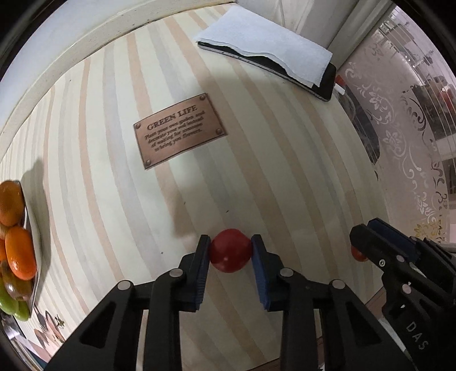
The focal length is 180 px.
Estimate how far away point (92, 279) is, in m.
0.118
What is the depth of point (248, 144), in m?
0.136
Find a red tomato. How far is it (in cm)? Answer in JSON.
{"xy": [230, 250], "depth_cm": 10.7}
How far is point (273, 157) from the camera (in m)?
0.136
